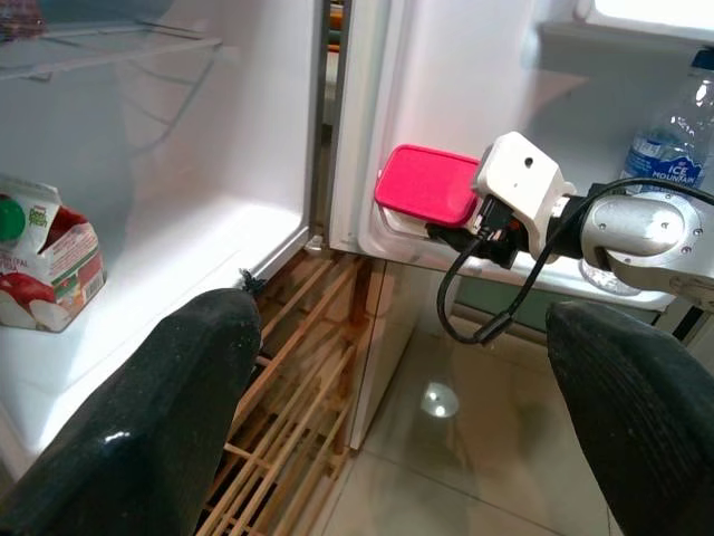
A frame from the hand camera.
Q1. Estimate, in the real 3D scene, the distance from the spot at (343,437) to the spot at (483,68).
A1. 69.3 centimetres

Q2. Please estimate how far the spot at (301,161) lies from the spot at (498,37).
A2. 22.5 centimetres

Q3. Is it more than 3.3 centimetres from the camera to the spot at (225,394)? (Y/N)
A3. Y

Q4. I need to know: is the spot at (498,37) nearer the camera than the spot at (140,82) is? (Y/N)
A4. Y

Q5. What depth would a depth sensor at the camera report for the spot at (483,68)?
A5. 37.9 centimetres

